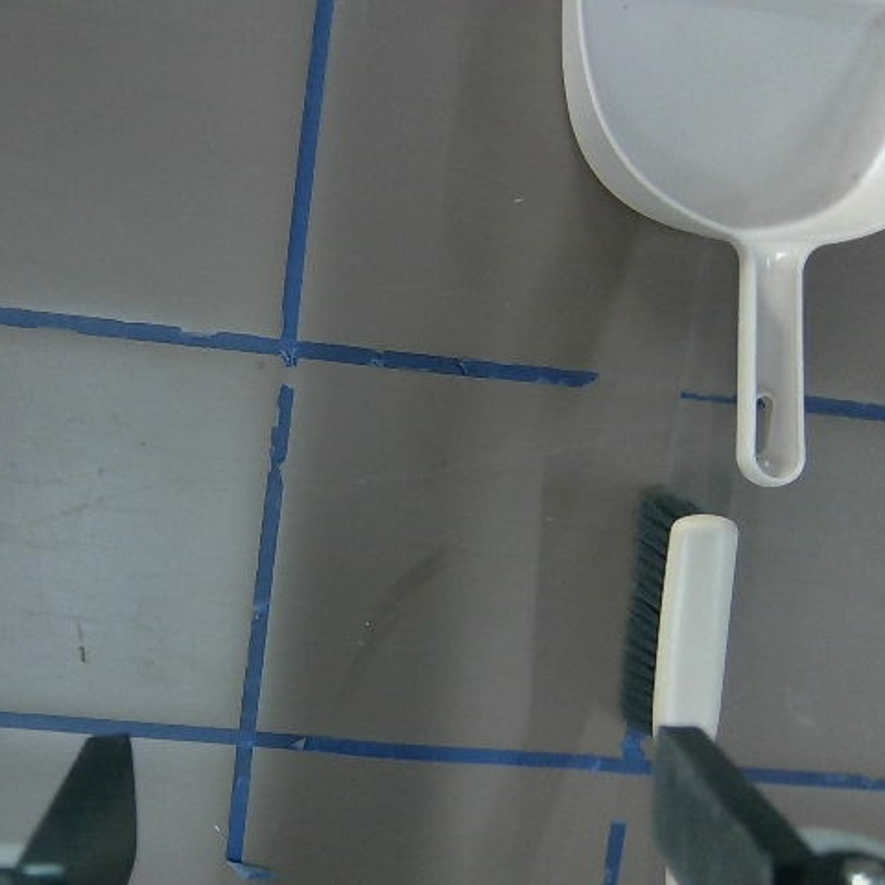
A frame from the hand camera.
What's the physical length of the handle located at (769, 424)? No need to be exact.
5 in.

I'd like the distance from the camera to the handle located at (769, 424). No need to be exact.
17 in.

Confirm or deny: the handle located at (769, 424) is wider than 2 in. (yes/no)
No.

